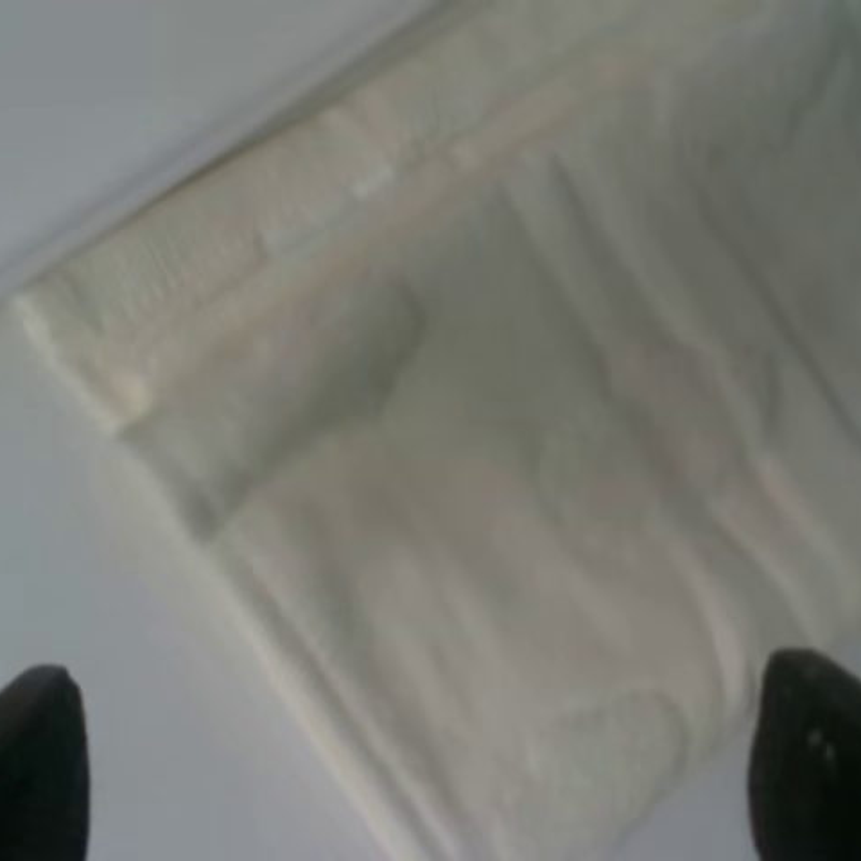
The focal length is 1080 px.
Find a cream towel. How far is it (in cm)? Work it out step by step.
Position in the image: (524, 377)
Endpoints: (410, 59), (813, 642)
Apparent size = sqrt((813 - 410)**2 + (642 - 59)**2) = 709 px
True size ~ 12.1 cm
Depth = focal length * true size / apparent size = 1080 * 12.1 / 709 = 18.4 cm
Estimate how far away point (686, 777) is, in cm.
18.9
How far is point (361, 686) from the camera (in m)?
0.171
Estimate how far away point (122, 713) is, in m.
0.168
